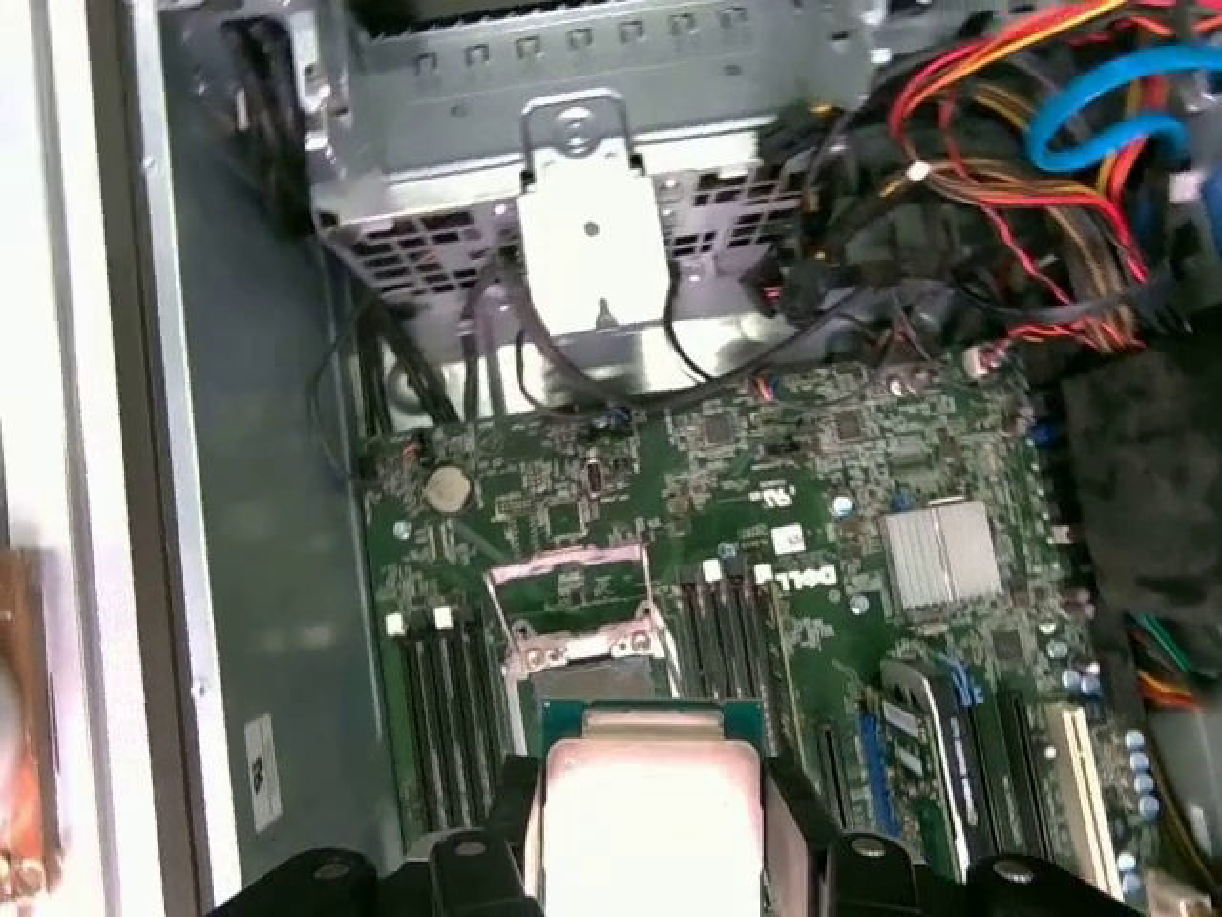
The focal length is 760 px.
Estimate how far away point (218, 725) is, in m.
0.183
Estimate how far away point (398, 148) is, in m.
0.269
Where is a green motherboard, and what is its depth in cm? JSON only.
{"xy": [833, 553], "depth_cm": 33.4}
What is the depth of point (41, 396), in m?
0.365
